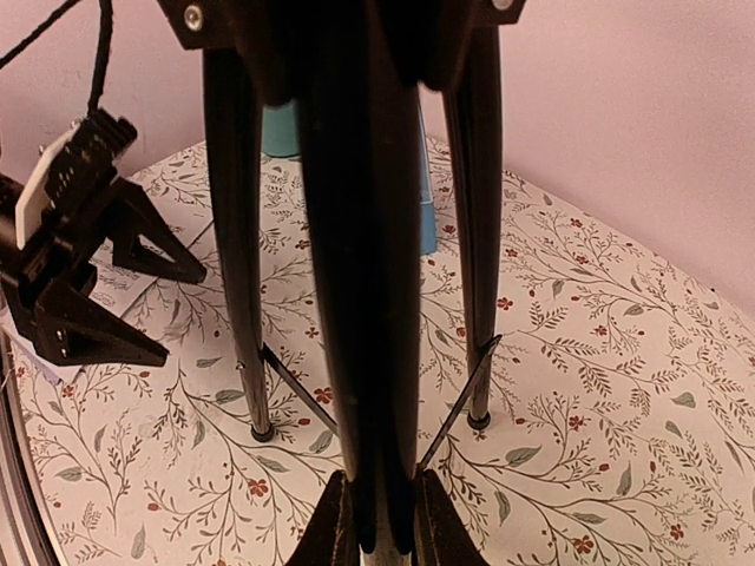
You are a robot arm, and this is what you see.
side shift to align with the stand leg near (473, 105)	right 18 mm
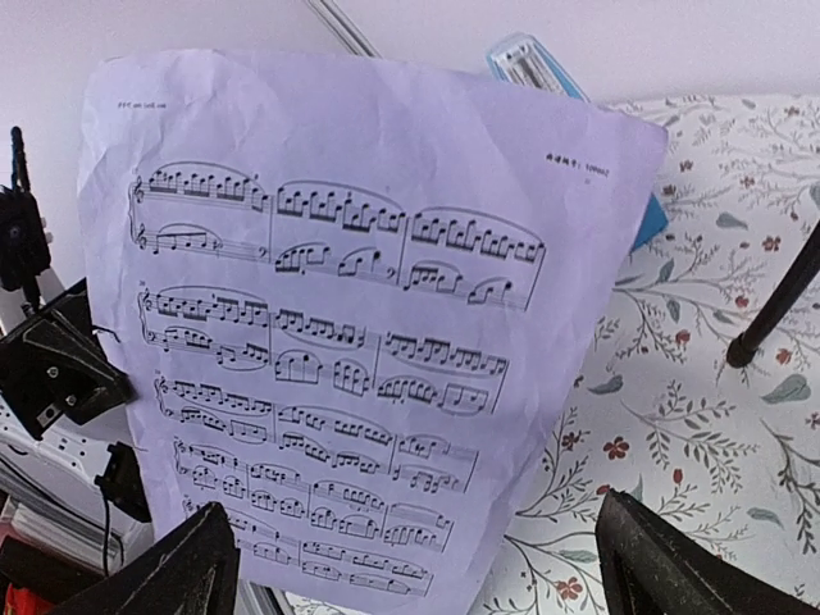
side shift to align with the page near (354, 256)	left 20 mm
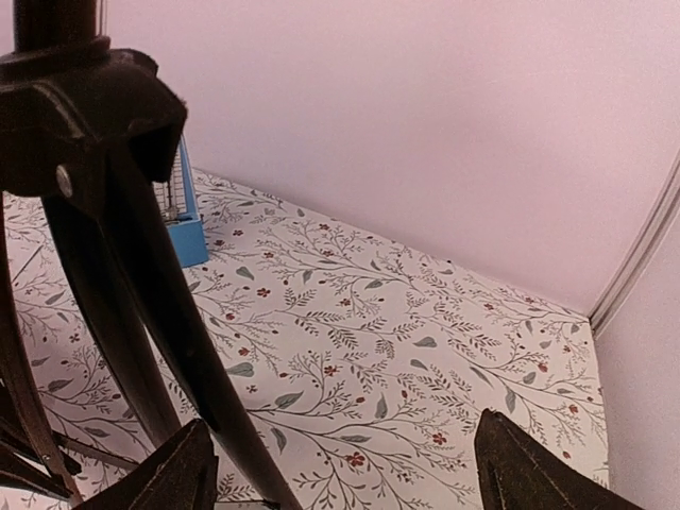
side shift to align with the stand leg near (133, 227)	left 42 mm
